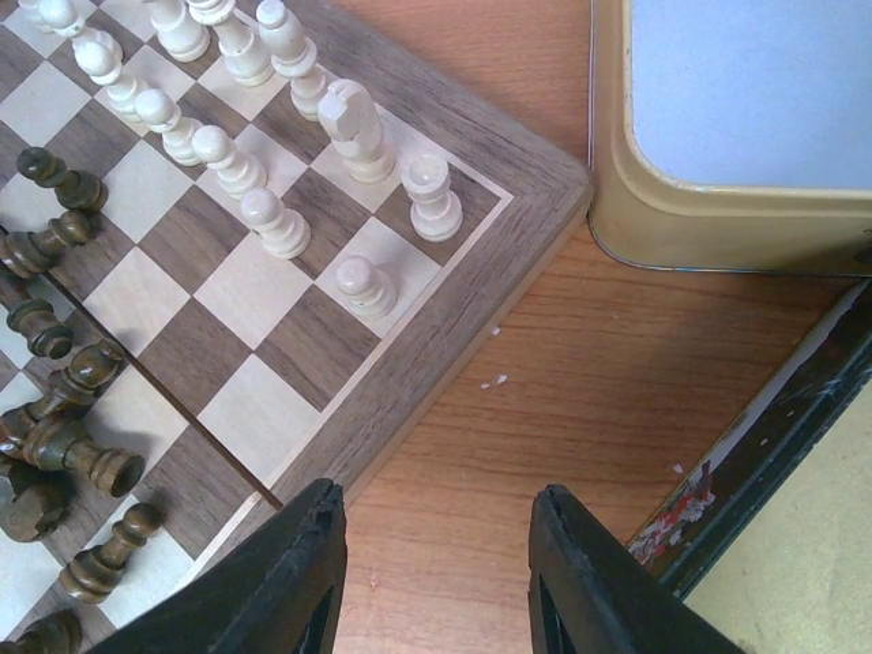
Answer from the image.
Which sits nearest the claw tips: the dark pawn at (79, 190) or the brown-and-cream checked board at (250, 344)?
the brown-and-cream checked board
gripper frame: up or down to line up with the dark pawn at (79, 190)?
up
